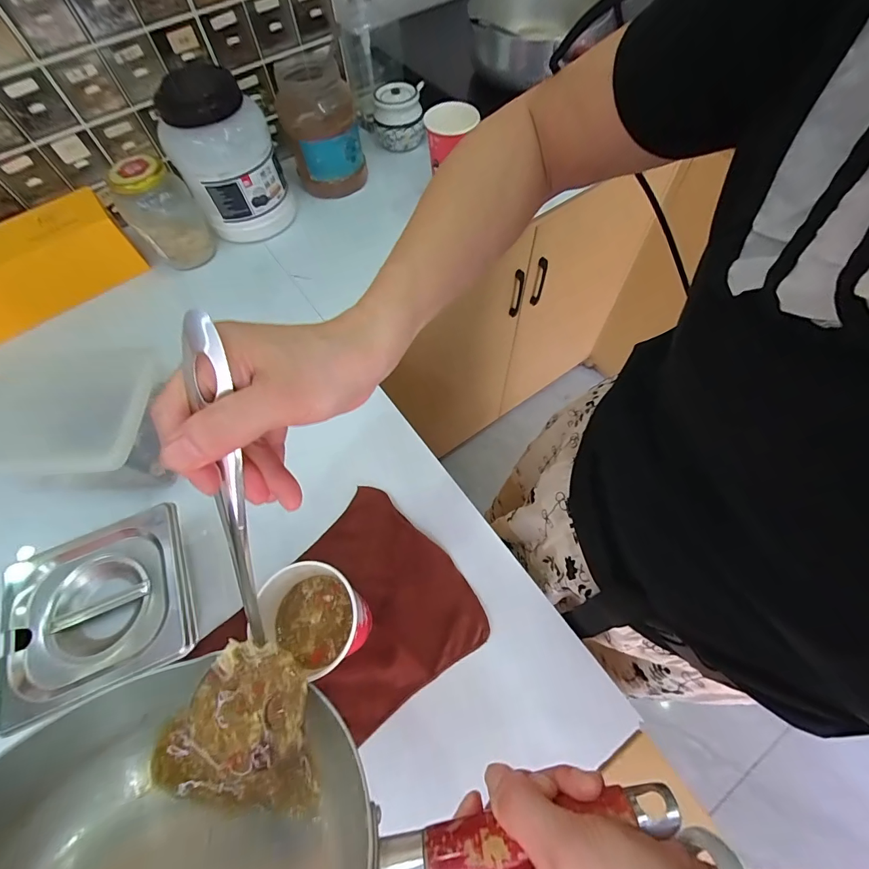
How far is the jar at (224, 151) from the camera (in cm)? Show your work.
Edge pixels: (173, 69), (280, 233)
Real size ≈ 30.6 cm
Size in the image = √((280 - 173)² + (233 - 69)²) = 196 px
Focal length ≈ 400 px
Depth = focal length × real size / size in the image = 400 × 30.6 / 196 = 62.4 cm
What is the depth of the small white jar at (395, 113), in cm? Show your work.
Edge pixels: (398, 81), (398, 153)
Real size ≈ 13.6 cm
Size in the image = 153 - 81 = 72 px
Depth = focal length × real size / size in the image = 400 × 13.6 / 72 = 75.6 cm
